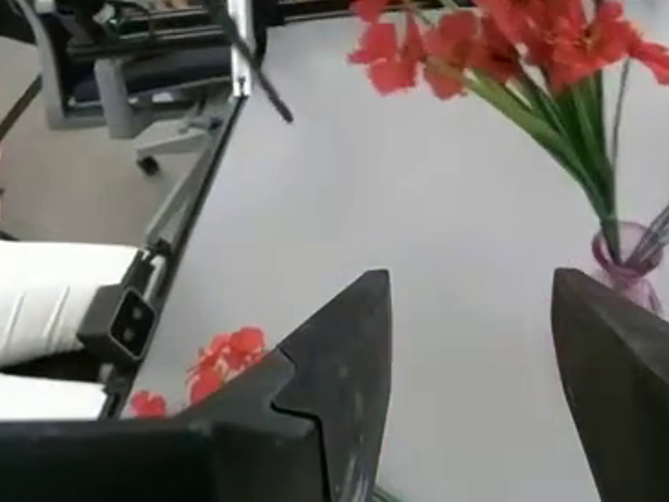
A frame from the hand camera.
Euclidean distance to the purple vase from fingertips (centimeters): 26.1
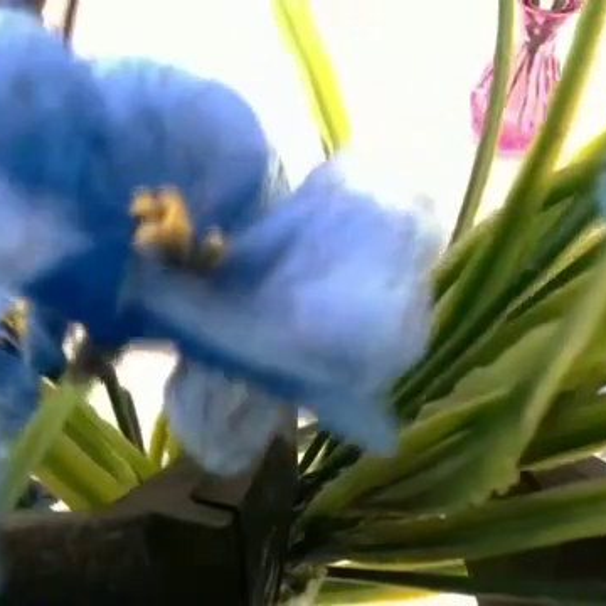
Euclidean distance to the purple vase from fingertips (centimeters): 31.7
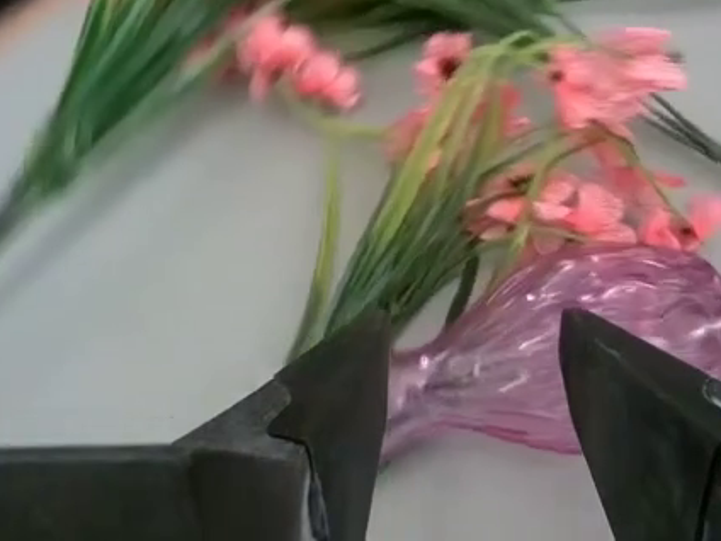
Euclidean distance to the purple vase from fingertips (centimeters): 3.6
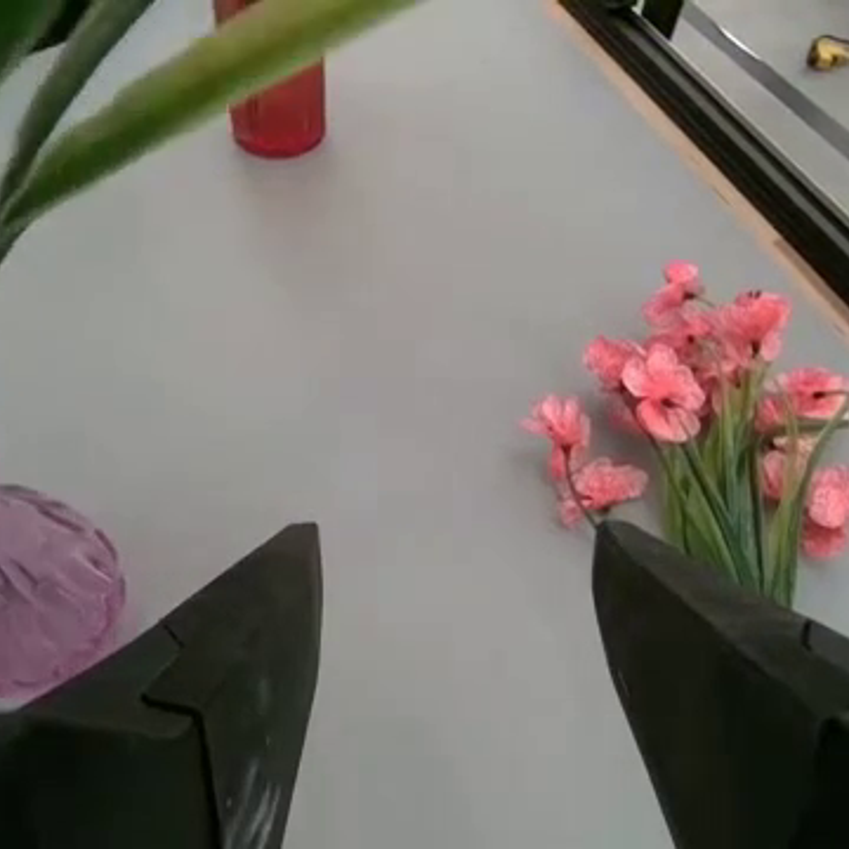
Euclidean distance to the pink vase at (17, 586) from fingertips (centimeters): 14.9
